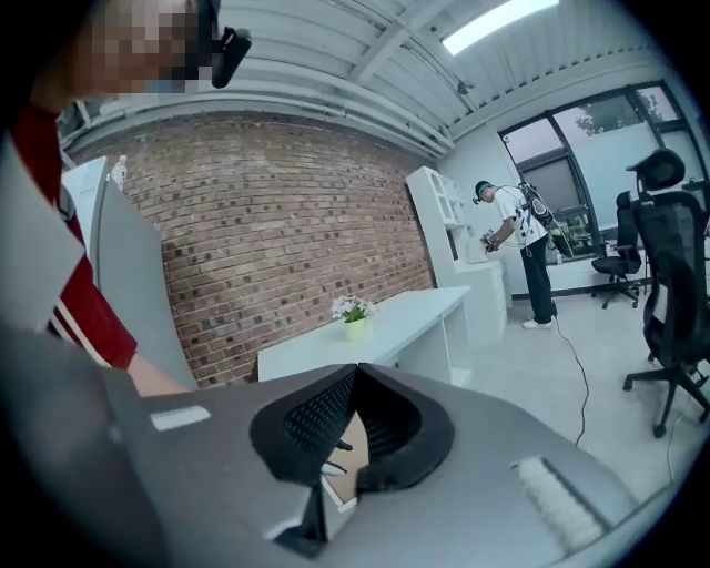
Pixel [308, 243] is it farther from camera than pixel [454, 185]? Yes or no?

No.

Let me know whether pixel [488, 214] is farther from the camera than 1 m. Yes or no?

Yes.

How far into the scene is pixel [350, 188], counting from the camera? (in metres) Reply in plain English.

Roughly 1.28 m.

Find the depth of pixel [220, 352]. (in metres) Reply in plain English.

About 0.70 m from the camera.

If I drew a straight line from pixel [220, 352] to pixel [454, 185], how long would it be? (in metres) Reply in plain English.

Roughly 2.87 m in a straight line.

